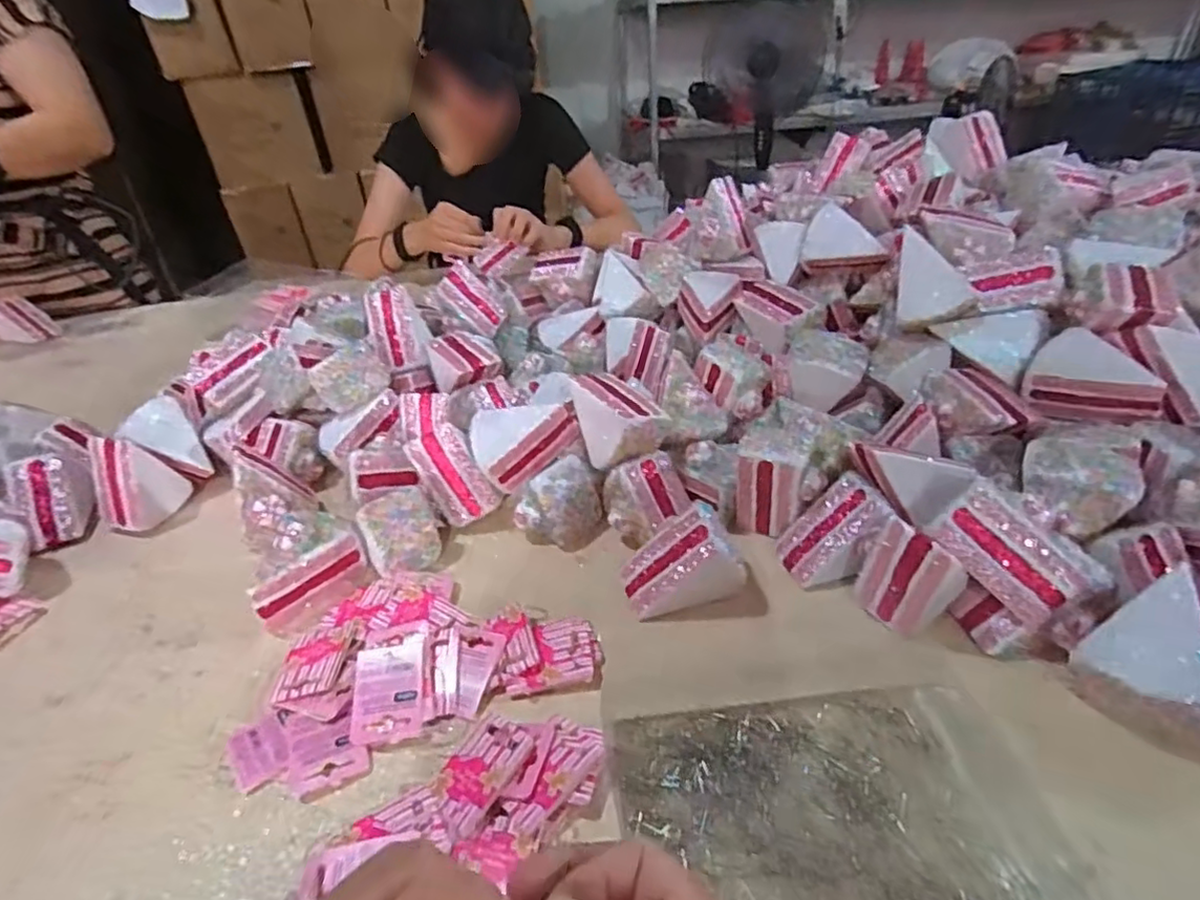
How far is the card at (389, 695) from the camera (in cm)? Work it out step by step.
Endpoints: (394, 639), (393, 744)
Actual size ≈ 7.1 cm
Size in the image = √((394 − 393)² + (744 − 639)²) = 105 px
Focal length ≈ 640 px
Distance = focal length × actual size / size in the image = 640 × 7.1 / 105 = 43.3 cm
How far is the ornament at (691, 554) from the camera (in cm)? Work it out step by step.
Endpoints: (624, 594), (729, 538)
Actual size ≈ 9.1 cm
Size in the image = √((729 − 624)² + (594 − 538)²) = 119 px
Distance = focal length × actual size / size in the image = 640 × 9.1 / 119 = 48.9 cm
